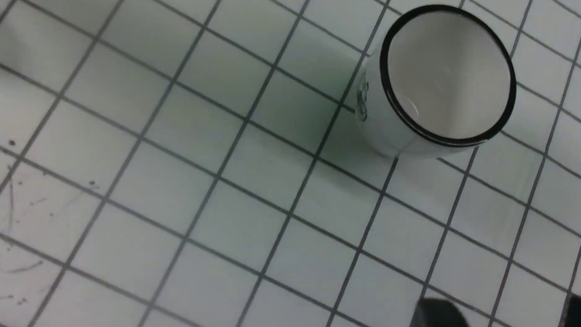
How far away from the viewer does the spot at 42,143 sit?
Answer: Somewhere near 30.5 centimeters.
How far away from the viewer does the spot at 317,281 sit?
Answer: Somewhere near 32.1 centimeters.
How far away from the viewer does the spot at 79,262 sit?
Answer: Somewhere near 29.3 centimeters.
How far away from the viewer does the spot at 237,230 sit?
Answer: Somewhere near 31.8 centimeters.
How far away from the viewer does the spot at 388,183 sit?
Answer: Somewhere near 35.0 centimeters.
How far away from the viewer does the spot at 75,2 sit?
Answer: Somewhere near 33.1 centimeters.
